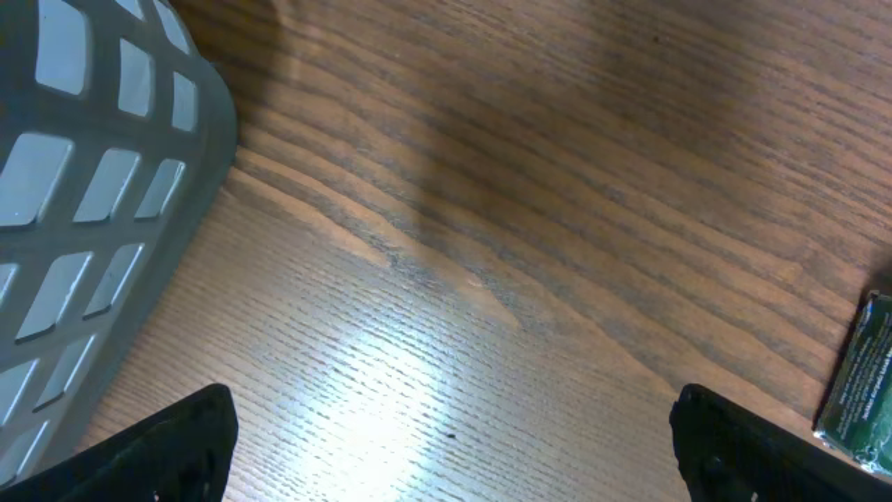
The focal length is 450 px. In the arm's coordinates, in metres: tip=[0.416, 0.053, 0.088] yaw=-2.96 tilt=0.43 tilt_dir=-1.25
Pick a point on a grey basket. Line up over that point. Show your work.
Grey basket: pixel (119, 113)
Going straight down, the gripper lands at: (462, 323)
Error right in the image ≈ -0.090 m
Error up in the image ≈ 0.068 m
Image right, in the arm's axes = (cos(yaw), sin(yaw)) = (cos(-2.96), sin(-2.96)) = (-0.984, -0.181)
Image up, in the arm's axes = (-sin(yaw), cos(yaw)) = (0.181, -0.984)
Move = error right · image right + error up · image up = -0.090 · (-0.984, -0.181) + 0.068 · (0.181, -0.984) = (0.101, -0.051) m
New position = tip + move = (0.416, 0.053) + (0.101, -0.051) = (0.517, 0.002) m
Length of the move = √(0.101² + (-0.051)²) = 0.113 m
Lined up already (within 0.02 m)? 0.113 ≥ 0.02, so no
